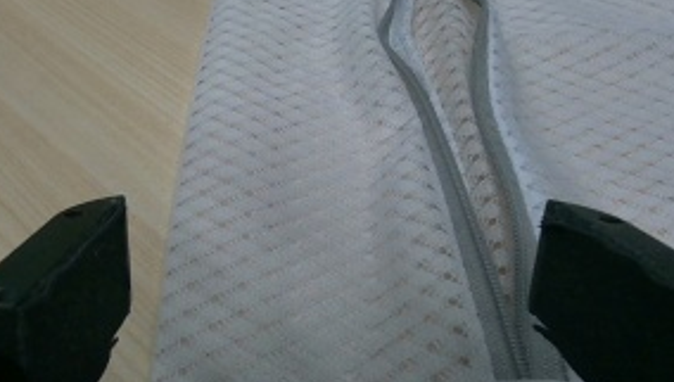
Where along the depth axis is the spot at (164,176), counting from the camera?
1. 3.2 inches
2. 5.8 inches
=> 2. 5.8 inches
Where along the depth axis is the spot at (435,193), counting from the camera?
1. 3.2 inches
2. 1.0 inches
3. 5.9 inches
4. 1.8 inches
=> 3. 5.9 inches
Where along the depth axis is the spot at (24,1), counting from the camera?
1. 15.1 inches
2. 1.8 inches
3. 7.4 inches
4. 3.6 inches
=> 3. 7.4 inches
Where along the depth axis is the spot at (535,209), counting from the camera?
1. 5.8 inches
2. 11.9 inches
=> 1. 5.8 inches
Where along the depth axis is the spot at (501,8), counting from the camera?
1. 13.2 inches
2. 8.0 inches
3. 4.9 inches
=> 2. 8.0 inches
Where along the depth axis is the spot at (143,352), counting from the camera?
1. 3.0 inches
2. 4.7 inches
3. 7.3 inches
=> 2. 4.7 inches
